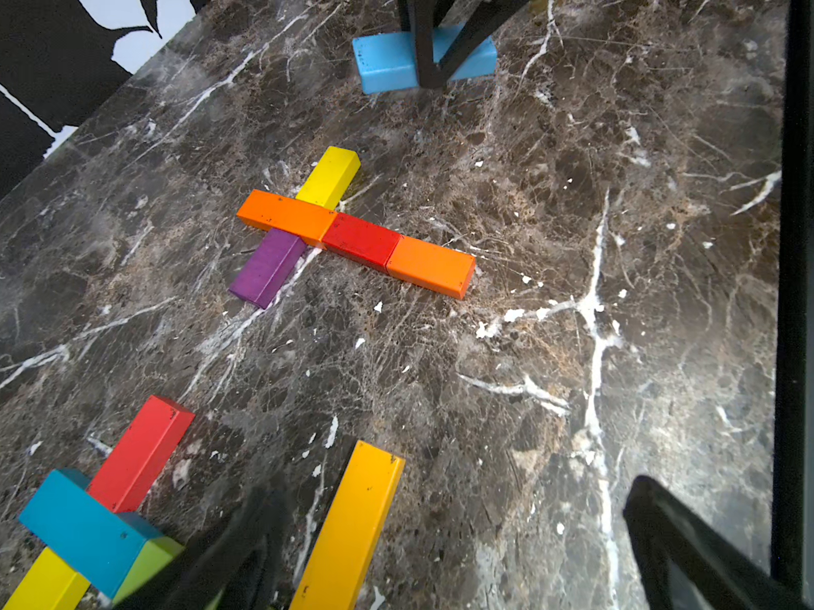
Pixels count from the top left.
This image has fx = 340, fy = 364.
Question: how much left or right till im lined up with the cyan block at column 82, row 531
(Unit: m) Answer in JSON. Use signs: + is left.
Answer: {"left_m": 0.219}

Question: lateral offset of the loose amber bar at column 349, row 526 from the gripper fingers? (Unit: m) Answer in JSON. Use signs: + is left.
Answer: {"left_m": 0.056}

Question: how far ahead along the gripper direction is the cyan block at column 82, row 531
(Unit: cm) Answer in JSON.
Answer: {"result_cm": 6.1}

